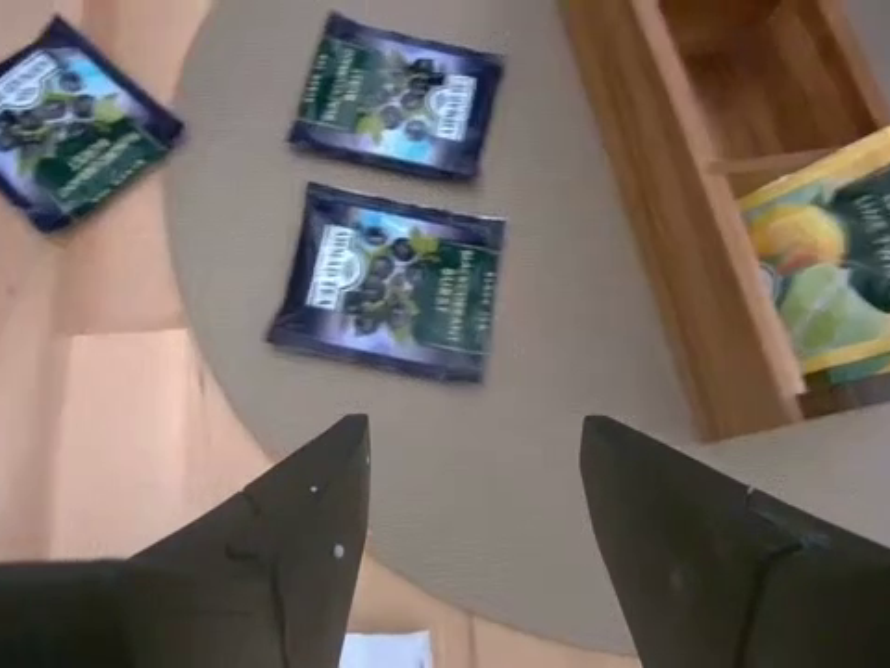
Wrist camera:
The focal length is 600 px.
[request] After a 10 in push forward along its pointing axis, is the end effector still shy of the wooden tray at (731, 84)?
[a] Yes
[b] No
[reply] [b] No
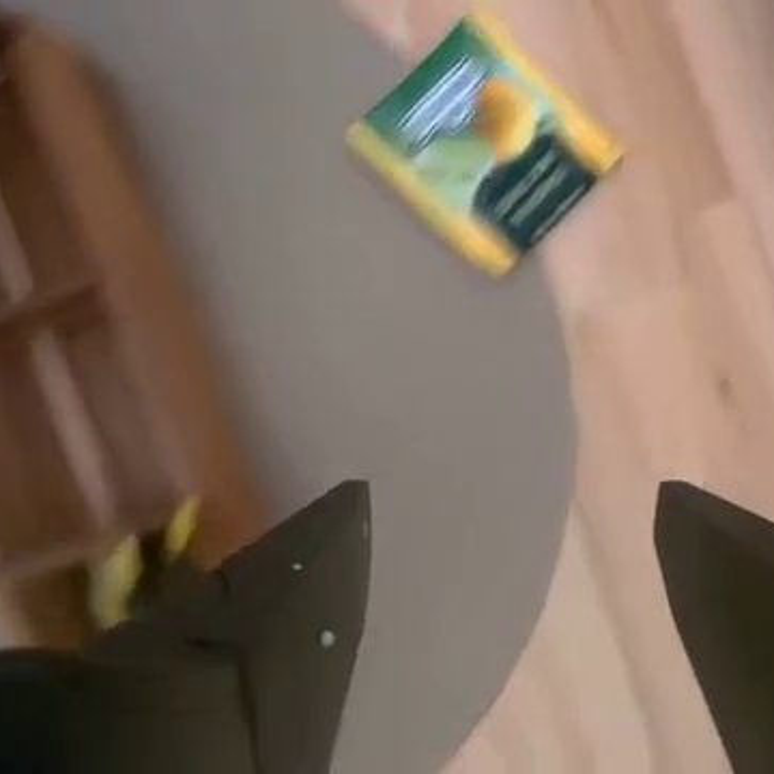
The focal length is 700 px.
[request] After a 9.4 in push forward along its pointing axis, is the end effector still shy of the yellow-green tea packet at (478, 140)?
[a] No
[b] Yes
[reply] [a] No
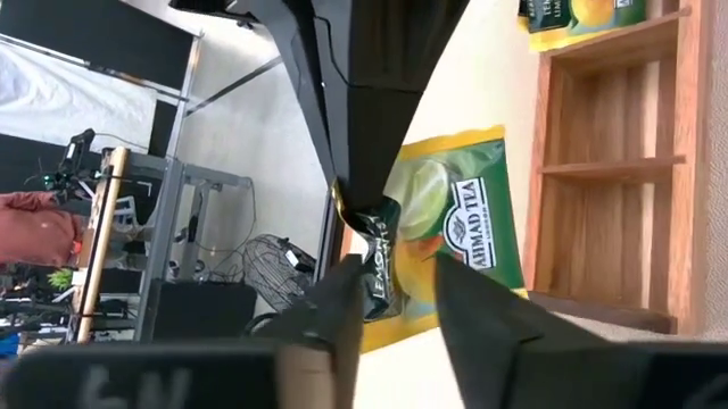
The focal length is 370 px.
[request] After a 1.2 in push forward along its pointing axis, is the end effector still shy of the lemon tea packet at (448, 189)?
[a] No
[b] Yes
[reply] [a] No
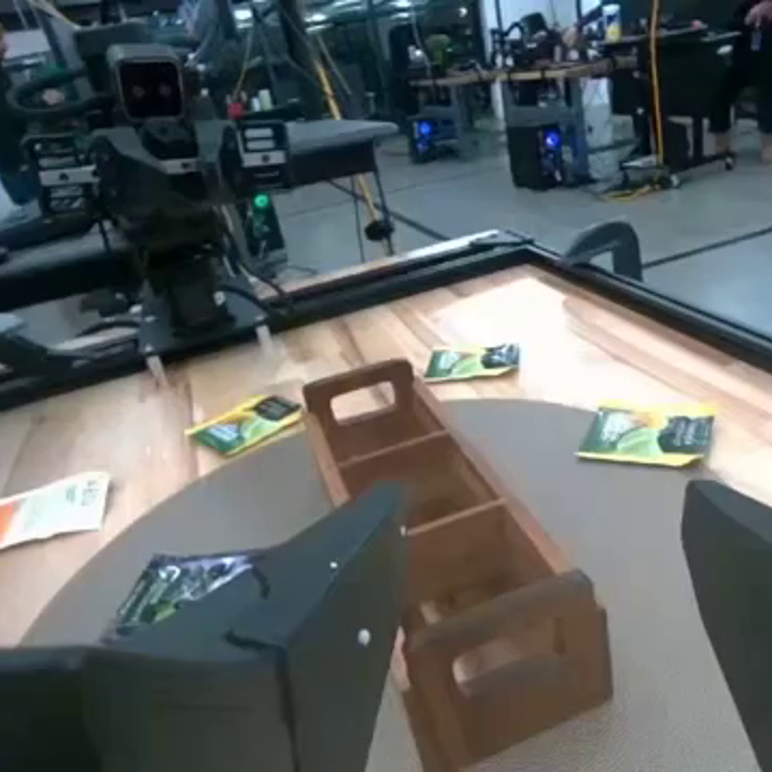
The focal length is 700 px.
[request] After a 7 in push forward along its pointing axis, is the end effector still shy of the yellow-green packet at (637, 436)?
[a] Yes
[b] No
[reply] [a] Yes
